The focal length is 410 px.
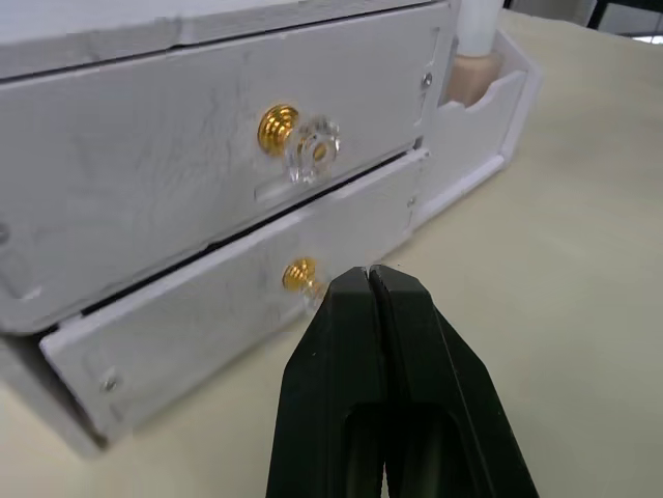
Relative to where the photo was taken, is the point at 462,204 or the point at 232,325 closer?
the point at 232,325

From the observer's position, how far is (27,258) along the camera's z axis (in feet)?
0.263

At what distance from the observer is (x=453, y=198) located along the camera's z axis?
0.224 m

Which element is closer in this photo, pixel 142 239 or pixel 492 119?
pixel 142 239

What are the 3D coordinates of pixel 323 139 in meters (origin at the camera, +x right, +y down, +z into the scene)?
(-0.002, -0.030, 0.118)

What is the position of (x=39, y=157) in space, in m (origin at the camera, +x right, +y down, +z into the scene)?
(-0.052, -0.016, 0.073)

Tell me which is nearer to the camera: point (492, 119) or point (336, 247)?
point (336, 247)

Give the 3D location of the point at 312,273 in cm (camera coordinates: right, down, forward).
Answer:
(-0.6, 1.0, 14.8)

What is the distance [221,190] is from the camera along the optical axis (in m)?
0.105

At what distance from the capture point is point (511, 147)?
0.836 feet

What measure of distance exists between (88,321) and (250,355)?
2.66 inches

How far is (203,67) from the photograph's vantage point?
8.6cm

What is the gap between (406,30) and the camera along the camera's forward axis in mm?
125

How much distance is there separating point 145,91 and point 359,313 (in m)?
0.060

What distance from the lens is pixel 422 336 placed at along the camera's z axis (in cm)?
6.8

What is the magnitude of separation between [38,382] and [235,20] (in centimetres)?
9.6

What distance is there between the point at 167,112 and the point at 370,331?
61 mm

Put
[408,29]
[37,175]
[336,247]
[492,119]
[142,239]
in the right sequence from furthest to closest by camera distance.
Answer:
[492,119], [336,247], [408,29], [142,239], [37,175]

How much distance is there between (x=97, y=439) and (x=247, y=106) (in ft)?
0.354

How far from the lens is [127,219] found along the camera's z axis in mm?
91

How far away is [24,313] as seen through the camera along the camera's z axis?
0.279 feet

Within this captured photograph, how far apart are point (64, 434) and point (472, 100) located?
22.9cm

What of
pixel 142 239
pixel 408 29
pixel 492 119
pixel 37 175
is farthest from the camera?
pixel 492 119
